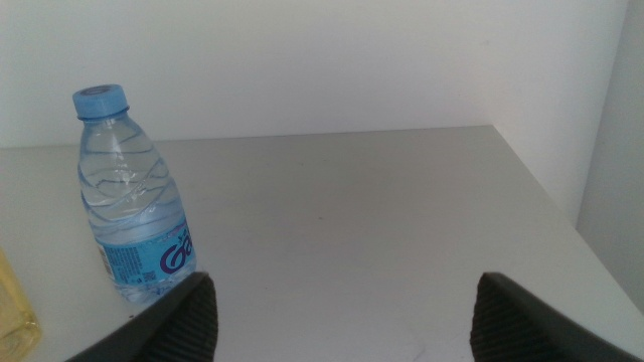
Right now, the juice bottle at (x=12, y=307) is 31.5 cm from the gripper tips.
